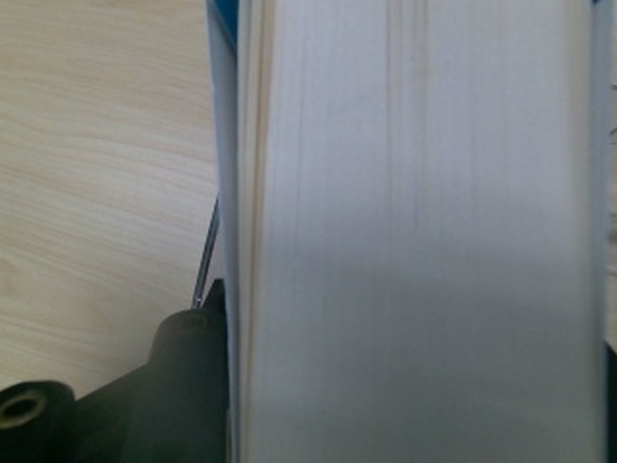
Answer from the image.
Prompt: which of point (18, 257) and point (6, 47) does the camera see from farther away
Response: Of point (18, 257) and point (6, 47), the more remote from the camera is point (6, 47).

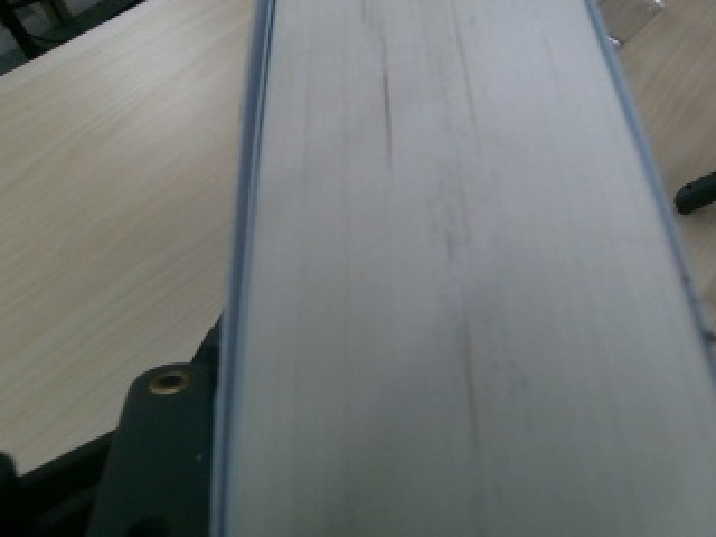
Prompt: which of point (712, 305) and point (240, 110) does the camera see from farther away
Response: Of point (712, 305) and point (240, 110), the more remote from the camera is point (240, 110).

